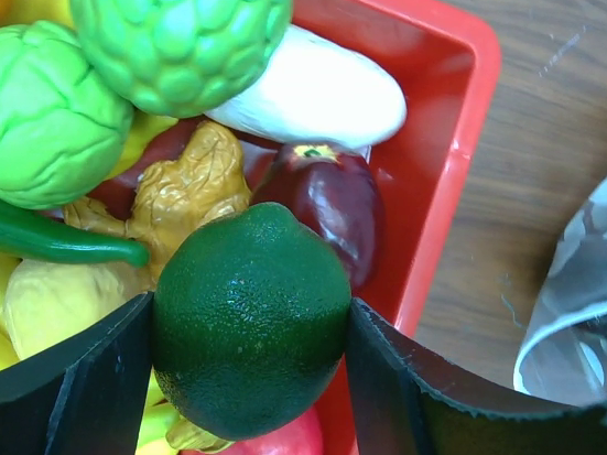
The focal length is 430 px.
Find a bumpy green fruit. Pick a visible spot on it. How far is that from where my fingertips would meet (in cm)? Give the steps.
Where the fingertips would meet: pixel (249, 307), depth ≈ 14.8 cm
Bumpy green fruit: pixel (180, 39), depth ≈ 12.6 cm
Ahead = object depth - fingertip depth = 12.6 - 14.8 = -2.2 cm
Right of the fingertips ≈ -1.9 cm
Down from the fingertips ≈ -8.2 cm
Distance = sqrt(ahead^2 + right^2 + down^2) = sqrt((-2.2)^2 + (-1.9)^2 + (-8.2)^2) = 8.7 cm
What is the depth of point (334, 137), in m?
0.216
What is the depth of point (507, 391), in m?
0.071
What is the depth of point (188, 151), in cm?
22.3
